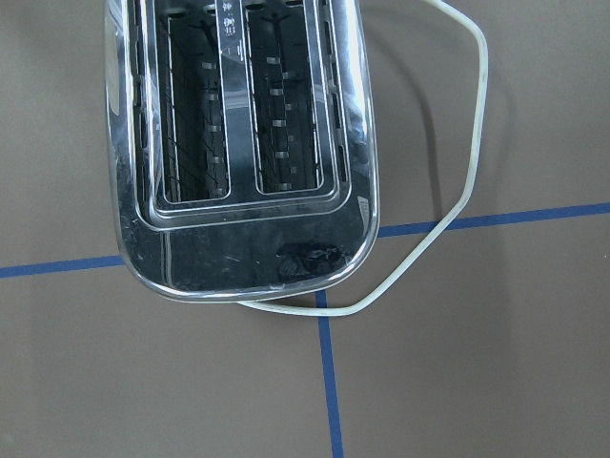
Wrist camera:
Prompt: Roughly how far is the surface at <318, 390> from the surface at <484, 282> in the actual scene?
a: 3.8 inches
b: 7.3 inches
c: 1.9 inches
Response: b

Prompt: Judge whether the surface at <288, 53> lies more than 10 inches away from the camera.
a: Yes
b: No
Response: a

Prompt: Find the depth of the surface at <484, 282>.
a: 8.4 inches
b: 16.5 inches
Response: b

